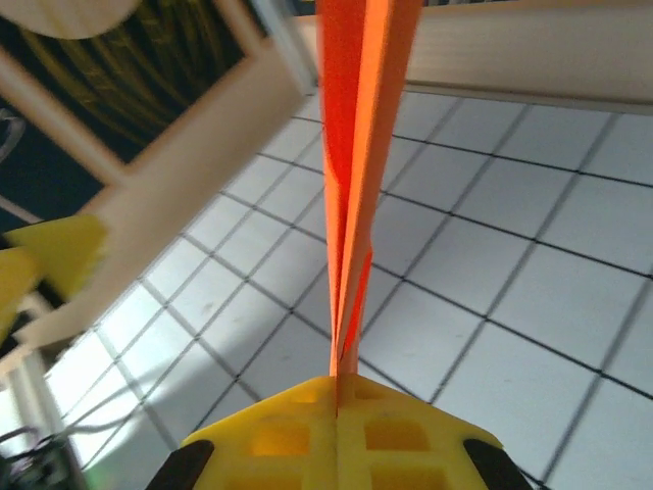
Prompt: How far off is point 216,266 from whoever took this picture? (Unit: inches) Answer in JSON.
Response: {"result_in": 23.6}

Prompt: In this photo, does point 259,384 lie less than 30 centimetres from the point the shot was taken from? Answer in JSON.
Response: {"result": false}

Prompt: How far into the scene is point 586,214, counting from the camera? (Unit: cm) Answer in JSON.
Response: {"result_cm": 40.3}

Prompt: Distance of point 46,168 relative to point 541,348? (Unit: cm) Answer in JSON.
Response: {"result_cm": 69.2}

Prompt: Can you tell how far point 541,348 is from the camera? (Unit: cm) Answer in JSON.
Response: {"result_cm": 34.9}

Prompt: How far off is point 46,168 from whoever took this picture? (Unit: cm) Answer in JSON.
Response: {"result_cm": 60.2}

